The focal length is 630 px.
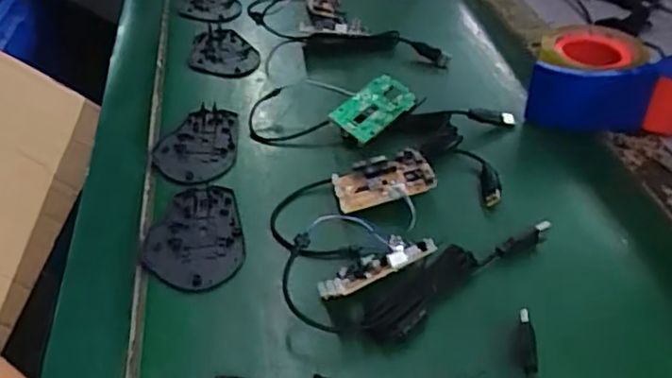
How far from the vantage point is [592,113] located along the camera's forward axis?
1.977 ft

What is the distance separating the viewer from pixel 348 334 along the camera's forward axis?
412 mm

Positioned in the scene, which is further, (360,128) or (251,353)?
(360,128)

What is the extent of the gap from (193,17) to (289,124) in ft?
1.034

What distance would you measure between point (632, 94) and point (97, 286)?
0.489 meters

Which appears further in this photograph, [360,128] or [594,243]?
[360,128]

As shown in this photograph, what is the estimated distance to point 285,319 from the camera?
0.425 meters

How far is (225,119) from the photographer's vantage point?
61.3 centimetres

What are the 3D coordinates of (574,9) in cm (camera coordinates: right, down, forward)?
(36.2, -27.2, 96.4)

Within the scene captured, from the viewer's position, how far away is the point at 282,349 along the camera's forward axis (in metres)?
0.411

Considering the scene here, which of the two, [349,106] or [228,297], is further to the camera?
[349,106]

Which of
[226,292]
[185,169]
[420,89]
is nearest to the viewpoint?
[226,292]

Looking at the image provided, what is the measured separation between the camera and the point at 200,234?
19.20 inches

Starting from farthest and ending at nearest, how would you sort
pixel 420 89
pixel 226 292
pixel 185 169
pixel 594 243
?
1. pixel 420 89
2. pixel 185 169
3. pixel 594 243
4. pixel 226 292

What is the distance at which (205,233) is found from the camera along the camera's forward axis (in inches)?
19.29

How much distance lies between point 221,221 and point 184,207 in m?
0.037

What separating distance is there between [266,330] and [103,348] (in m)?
0.119

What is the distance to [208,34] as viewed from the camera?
2.572 ft

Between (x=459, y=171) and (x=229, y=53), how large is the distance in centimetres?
33.0

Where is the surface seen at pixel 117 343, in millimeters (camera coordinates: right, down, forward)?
(-153, 108, 445)

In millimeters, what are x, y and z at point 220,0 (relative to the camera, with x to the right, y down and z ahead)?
(-160, -260, 877)

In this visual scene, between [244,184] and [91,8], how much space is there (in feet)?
2.599

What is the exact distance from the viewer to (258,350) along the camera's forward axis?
1.326ft
